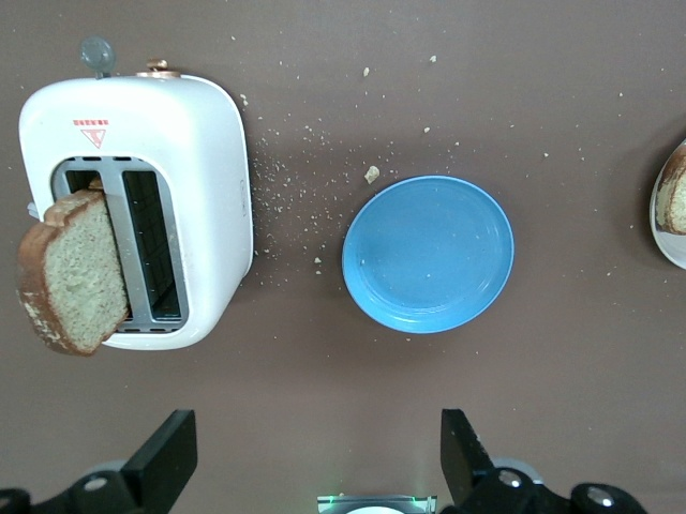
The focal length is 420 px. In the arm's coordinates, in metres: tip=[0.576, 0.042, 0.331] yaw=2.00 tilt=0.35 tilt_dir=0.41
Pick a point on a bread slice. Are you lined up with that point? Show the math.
Bread slice: pixel (72, 289)
Where the gripper would land: (338, 190)
Gap right in the image ≈ -0.178 m
Gap up in the image ≈ -0.007 m
Image right, in the arm's axes = (cos(yaw), sin(yaw)) = (cos(2.00), sin(2.00)) = (-0.416, 0.909)
Image up, in the arm's axes = (-sin(yaw), cos(yaw)) = (-0.909, -0.416)
Move = gap right × image right + gap up × image up = -0.178 × (-0.416, 0.909) + (-0.007) × (-0.909, -0.416) = (0.080, -0.159) m
New position = tip + move = (0.576, 0.042) + (0.080, -0.159) = (0.656, -0.117) m
Length of the move = √(0.080² + (-0.159)²) = 0.178 m
Lined up (within 0.02 m)? 0.178 ≥ 0.02, so no
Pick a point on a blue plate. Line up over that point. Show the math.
Blue plate: pixel (430, 245)
Where the gripper would land: (338, 190)
Gap right in the image ≈ 0.107 m
Gap up in the image ≈ -0.067 m
Image right, in the arm's axes = (cos(yaw), sin(yaw)) = (cos(2.00), sin(2.00)) = (-0.416, 0.909)
Image up, in the arm's axes = (-sin(yaw), cos(yaw)) = (-0.909, -0.416)
Move = gap right × image right + gap up × image up = 0.107 × (-0.416, 0.909) + (-0.067) × (-0.909, -0.416) = (0.016, 0.125) m
New position = tip + move = (0.576, 0.042) + (0.016, 0.125) = (0.592, 0.167) m
Length of the move = √(0.016² + 0.125²) = 0.126 m
Lined up before moving (within 0.02 m)? 0.126 ≥ 0.02, so no
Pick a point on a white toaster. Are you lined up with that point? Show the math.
White toaster: pixel (161, 136)
Where the gripper would land: (338, 190)
Gap right in the image ≈ -0.119 m
Gap up in the image ≈ 0.085 m
Image right, in the arm's axes = (cos(yaw), sin(yaw)) = (cos(2.00), sin(2.00)) = (-0.416, 0.909)
Image up, in the arm's axes = (-sin(yaw), cos(yaw)) = (-0.909, -0.416)
Move = gap right × image right + gap up × image up = -0.119 × (-0.416, 0.909) + 0.085 × (-0.909, -0.416) = (-0.028, -0.144) m
New position = tip + move = (0.576, 0.042) + (-0.028, -0.144) = (0.548, -0.102) m
Length of the move = √((-0.028)² + (-0.144)²) = 0.147 m
Lined up (within 0.02 m)? 0.147 ≥ 0.02, so no
